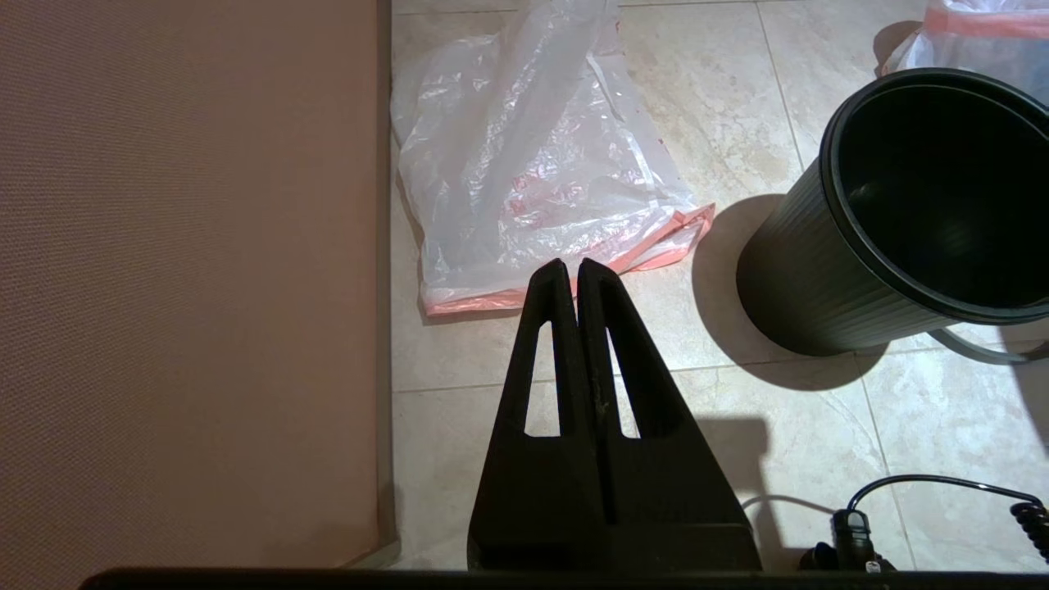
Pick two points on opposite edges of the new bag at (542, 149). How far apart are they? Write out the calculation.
Actual span ~ 37.9 cm
Edges: (403, 192), (651, 117)
Apparent span = sqrt((651 - 403)**2 + (192 - 117)**2) = 259 px
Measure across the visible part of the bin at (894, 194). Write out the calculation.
Actual span ~ 26.1 cm
Edges: (890, 340), (899, 71)
Apparent span = sqrt((899 - 890)**2 + (340 - 71)**2) = 269 px
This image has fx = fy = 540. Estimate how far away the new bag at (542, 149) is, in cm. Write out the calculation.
Depth = focal length * actual span / apparent span = 540 * 37.9 / 259 = 79.0 cm
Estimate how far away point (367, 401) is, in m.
0.578
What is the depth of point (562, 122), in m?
0.744
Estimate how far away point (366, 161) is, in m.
0.651
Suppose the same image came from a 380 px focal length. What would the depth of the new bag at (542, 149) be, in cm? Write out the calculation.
Depth = focal length * actual span / apparent span = 380 * 37.9 / 259 = 55.6 cm
